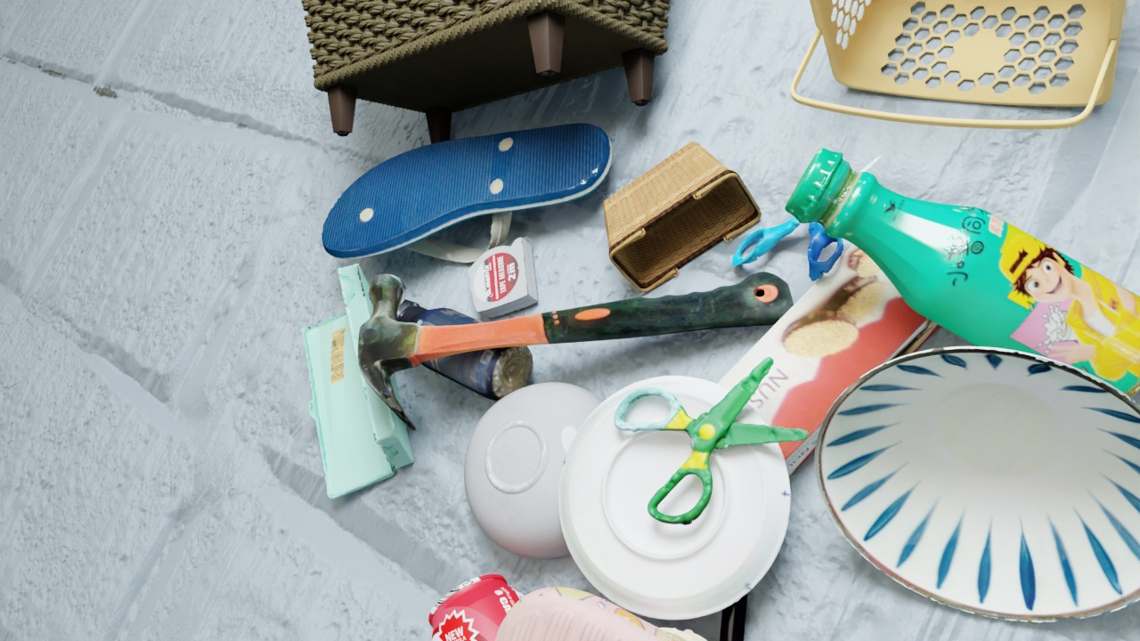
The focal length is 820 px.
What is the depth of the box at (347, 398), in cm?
73.8
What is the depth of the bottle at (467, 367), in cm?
70.3
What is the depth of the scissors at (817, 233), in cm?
58.3
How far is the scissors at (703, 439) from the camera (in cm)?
51.9
